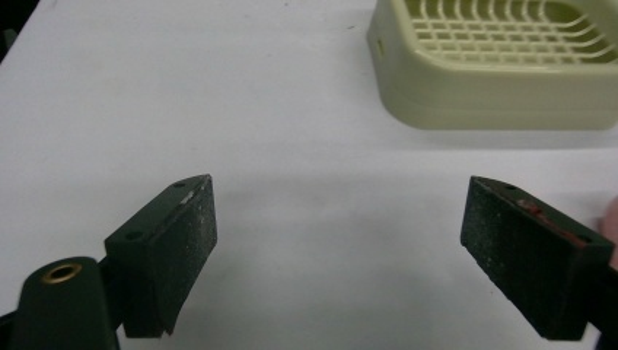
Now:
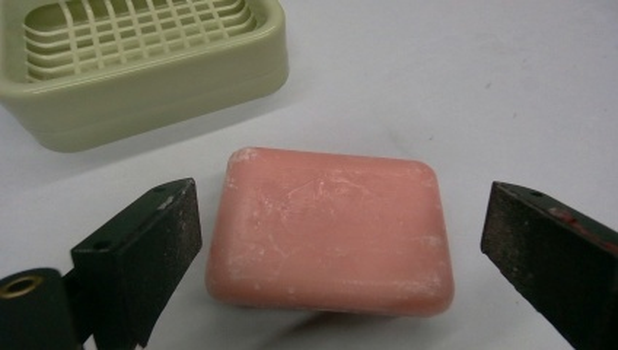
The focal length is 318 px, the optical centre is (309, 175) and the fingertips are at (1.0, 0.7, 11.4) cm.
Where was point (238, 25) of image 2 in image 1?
[586, 54]
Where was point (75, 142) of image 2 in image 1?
[434, 120]
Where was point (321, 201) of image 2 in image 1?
out of view
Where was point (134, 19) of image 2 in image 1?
[482, 25]
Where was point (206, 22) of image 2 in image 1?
[553, 44]
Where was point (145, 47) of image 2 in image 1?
[499, 52]
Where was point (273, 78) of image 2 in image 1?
[610, 115]
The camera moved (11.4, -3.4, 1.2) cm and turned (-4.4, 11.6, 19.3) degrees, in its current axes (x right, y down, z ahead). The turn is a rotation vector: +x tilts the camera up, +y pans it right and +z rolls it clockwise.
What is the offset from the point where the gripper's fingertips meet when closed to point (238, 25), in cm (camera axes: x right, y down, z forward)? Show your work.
Same point in image 1: (586, 54)
Lens distortion: small
Without the rotation = (586, 54) rotated by (4.4, -11.6, -19.3) degrees = (446, -26)
Shift in x = 446 - 238 = 208 px
Pixels from centre = 446 - 309 = 137 px
Depth = (focal length * move right - pixels from centre * move ahead) / shift = (318 * 11.4 - 137 * 1.2) / 208 = (3625.2 - 164.4) / 208 = 3460.8 / 208 = 16.6 cm
Right of the camera = (x - centre x) * depth / focal length = (238 - 309) * 16.6 / 318 = -3.7 cm
Down from the camera = (y - centre y) * depth / focal length = (25 - 175) * 16.6 / 318 = -7.8 cm
Offset = (right, down, depth) - fingertips = (-3.7, -7.8, 16.6) - (1.0, 0.7, 11.4) = (-4.7, -8.5, 5.2) cm
Is that point where the fingertips would close? no
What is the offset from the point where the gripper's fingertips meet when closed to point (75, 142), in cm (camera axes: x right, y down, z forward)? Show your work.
Same point in image 1: (434, 120)
Lens distortion: small
Without the rotation = (434, 120) rotated by (4.4, -11.6, -19.3) degrees = (339, 71)
Shift in x = 339 - 75 = 264 px
Pixels from centre = 339 - 309 = 30 px
Depth = (focal length * move right - pixels from centre * move ahead) / shift = (318 * 11.4 - 30 * 1.2) / 264 = (3625.2 - 36) / 264 = 3589.2 / 264 = 13.6 cm
Right of the camera = (x - centre x) * depth / focal length = (75 - 309) * 13.6 / 318 = -10.0 cm
Down from the camera = (y - centre y) * depth / focal length = (142 - 175) * 13.6 / 318 = -1.4 cm
Offset = (right, down, depth) - fingertips = (-10.0, -1.4, 13.6) - (1.0, 0.7, 11.4) = (-11.0, -2.1, 2.2) cm
Is that point where the fingertips would close? no
